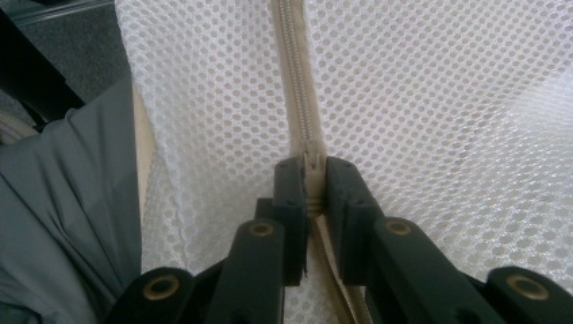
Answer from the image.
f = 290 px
Which of these two is further from the camera: pixel (200, 181), pixel (18, 193)? Tell me briefly.
=> Pixel (18, 193) is the farther one.
how far away is the beige zipper at (297, 81) from the camera in this shot
[meters] Tell me briefly.
=> 0.105 meters from the camera.
Please report how much more distance separates the camera from pixel (108, 205) than from pixel (303, 300). [meters] Tell me briefly.
=> Pixel (108, 205) is farther by 0.118 meters.
Any idea how far pixel (200, 181) is from the beige zipper at (297, 81)? [meters] Tell me briefly.
=> It's about 0.049 meters.
